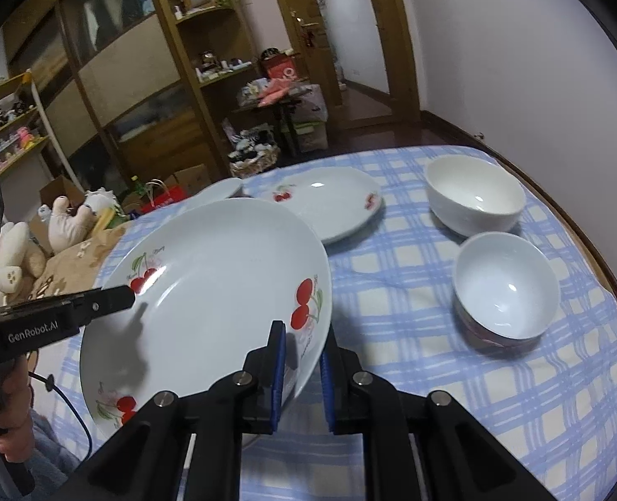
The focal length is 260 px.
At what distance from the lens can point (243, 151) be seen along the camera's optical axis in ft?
4.321

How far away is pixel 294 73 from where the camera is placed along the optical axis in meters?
1.423

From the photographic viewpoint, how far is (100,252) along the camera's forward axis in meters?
0.520

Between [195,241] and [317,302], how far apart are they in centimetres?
12.4

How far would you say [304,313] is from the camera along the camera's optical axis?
126 millimetres

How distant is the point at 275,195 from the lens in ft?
1.346

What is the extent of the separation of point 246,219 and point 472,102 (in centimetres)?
168.3

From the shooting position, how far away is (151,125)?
123.5 cm

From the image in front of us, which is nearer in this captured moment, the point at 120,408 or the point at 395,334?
the point at 120,408

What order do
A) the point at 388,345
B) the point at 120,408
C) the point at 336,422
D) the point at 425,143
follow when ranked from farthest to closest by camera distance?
the point at 425,143, the point at 388,345, the point at 120,408, the point at 336,422

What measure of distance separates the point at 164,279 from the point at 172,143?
1521 mm

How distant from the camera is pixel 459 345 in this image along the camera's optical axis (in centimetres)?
18.6

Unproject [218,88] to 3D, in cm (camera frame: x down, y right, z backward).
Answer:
(-98.5, -52.9, -125.1)

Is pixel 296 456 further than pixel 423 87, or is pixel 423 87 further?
pixel 423 87

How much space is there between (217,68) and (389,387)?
163.6cm

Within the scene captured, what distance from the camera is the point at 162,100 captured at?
3.809ft

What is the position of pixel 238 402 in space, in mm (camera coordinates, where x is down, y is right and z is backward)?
(45, -21, -64)

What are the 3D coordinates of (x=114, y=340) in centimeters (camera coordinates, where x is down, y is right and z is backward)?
(6.7, -14.8, -14.4)

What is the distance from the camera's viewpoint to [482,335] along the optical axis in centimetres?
15.4

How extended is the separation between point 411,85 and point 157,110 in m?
1.861

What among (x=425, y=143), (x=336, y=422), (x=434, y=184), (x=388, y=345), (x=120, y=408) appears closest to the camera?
(x=336, y=422)

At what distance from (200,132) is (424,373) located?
5.089 ft

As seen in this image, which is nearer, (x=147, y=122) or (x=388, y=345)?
(x=388, y=345)
